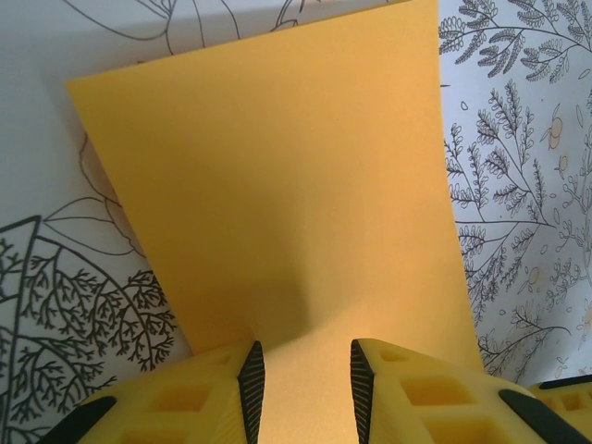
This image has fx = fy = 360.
point column 339, row 388 vs point column 244, row 202 nearer: point column 244, row 202
camera range to the paper at column 277, row 185: 9 cm
distance camera to point column 178, row 54: 7 cm
the paper at column 277, row 185 / point column 150, row 357 distance: 5 cm
closest between point column 150, row 357 and point column 290, row 359: point column 150, row 357
